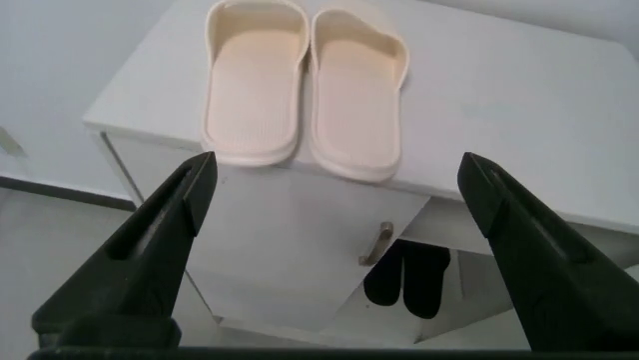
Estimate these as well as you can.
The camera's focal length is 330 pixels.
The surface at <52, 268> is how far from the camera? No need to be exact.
89 centimeters
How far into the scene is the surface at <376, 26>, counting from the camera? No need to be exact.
36 centimeters
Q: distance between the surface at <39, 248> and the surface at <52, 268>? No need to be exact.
8 centimeters
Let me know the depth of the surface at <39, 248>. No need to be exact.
91 centimeters
